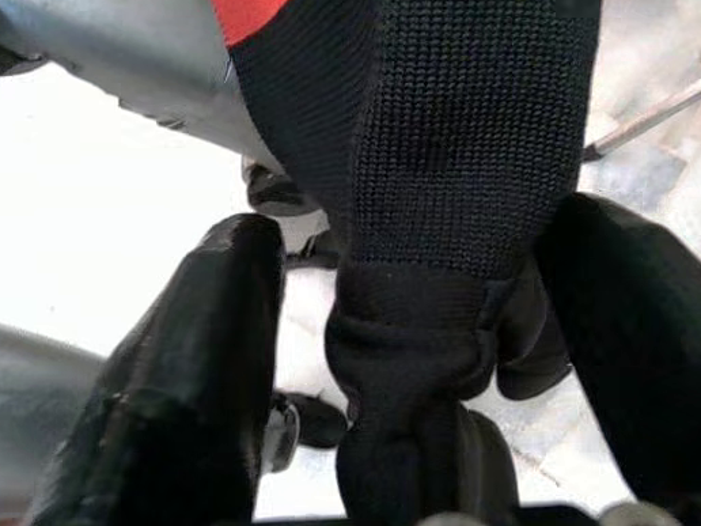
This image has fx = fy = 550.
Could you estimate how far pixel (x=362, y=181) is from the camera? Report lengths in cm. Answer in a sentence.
The distance between the lens and pixel (x=362, y=181) is 9.0 cm.
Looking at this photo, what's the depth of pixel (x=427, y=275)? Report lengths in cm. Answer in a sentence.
In this image, the depth of pixel (x=427, y=275) is roughly 9.1 cm.
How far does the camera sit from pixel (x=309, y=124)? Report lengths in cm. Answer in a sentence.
Measured from the camera, pixel (x=309, y=124) is 11.8 cm away.
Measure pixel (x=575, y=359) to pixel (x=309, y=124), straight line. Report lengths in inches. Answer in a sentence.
Taking depth into account, pixel (x=575, y=359) and pixel (x=309, y=124) are 2.8 in apart.
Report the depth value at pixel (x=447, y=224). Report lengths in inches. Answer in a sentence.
Relative to the camera, pixel (x=447, y=224) sits at a depth of 3.5 in.
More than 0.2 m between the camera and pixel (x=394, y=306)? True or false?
false
